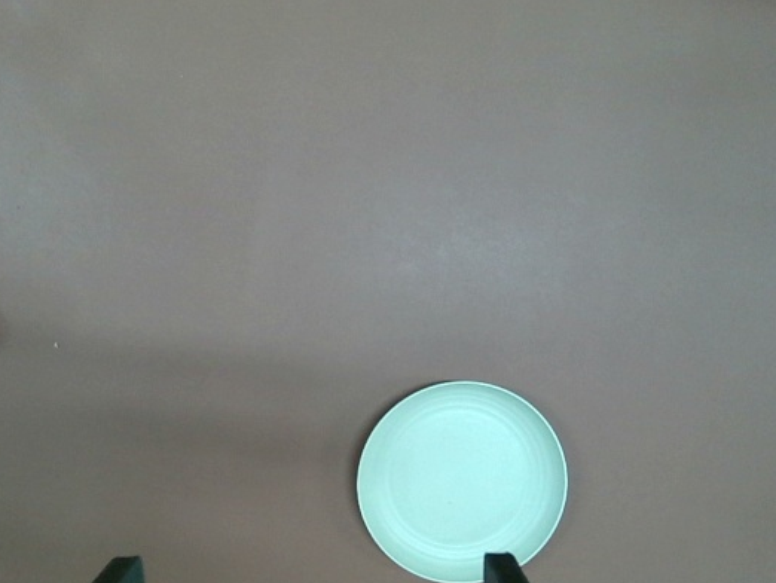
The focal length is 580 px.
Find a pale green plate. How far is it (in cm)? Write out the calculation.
Pixel: (463, 469)
Edge pixels: (364, 521), (557, 440)
Span in the image = √((557 − 364)² + (521 − 440)²) = 209 px
True span ≈ 22.5 cm
Depth = focal length × true span ÷ span in the image = 580 × 22.5 ÷ 209 = 62.4 cm
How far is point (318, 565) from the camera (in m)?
0.653
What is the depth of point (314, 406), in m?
0.635
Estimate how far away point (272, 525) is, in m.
0.650
